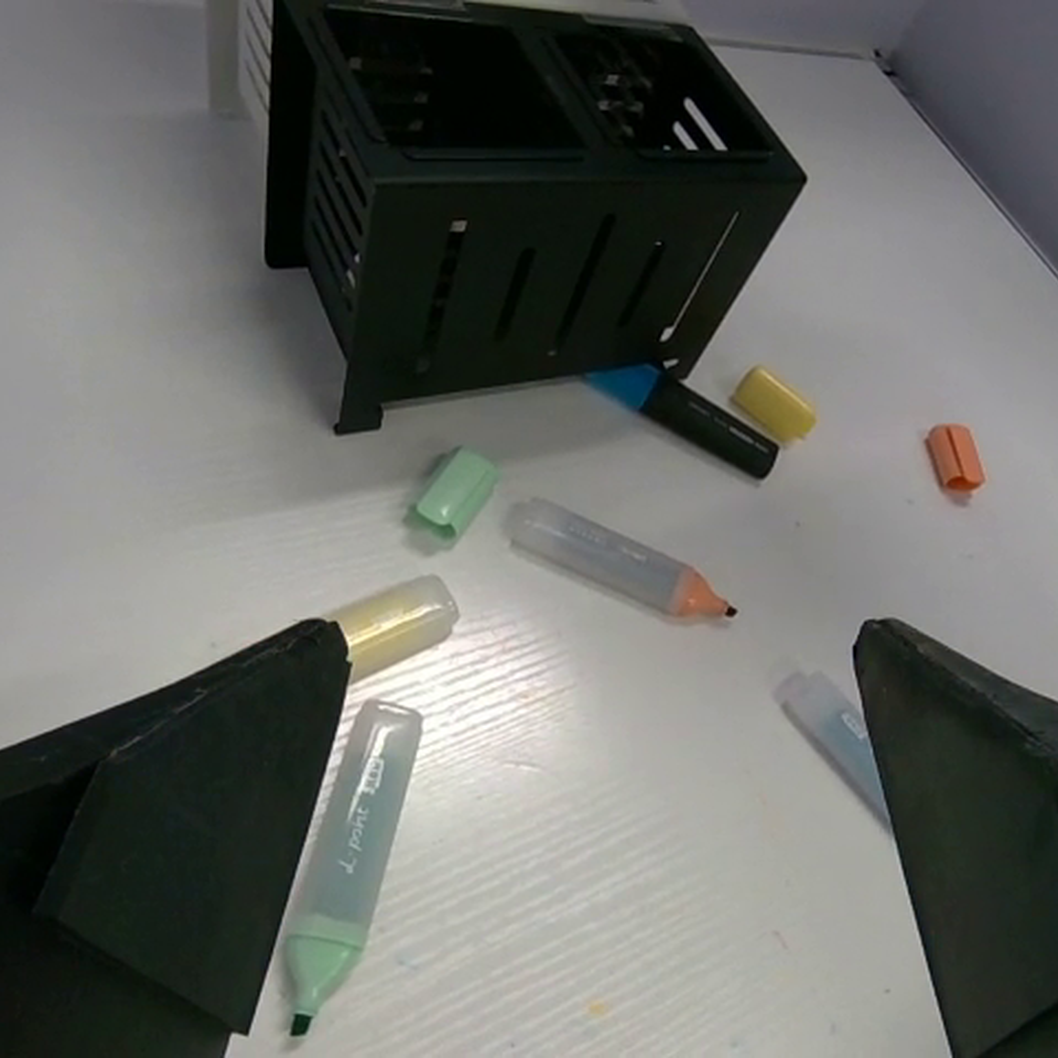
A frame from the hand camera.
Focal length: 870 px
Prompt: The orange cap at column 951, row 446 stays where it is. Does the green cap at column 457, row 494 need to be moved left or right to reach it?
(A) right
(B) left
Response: (A)

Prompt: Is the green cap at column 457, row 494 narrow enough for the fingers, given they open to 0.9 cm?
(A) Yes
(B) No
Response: (B)

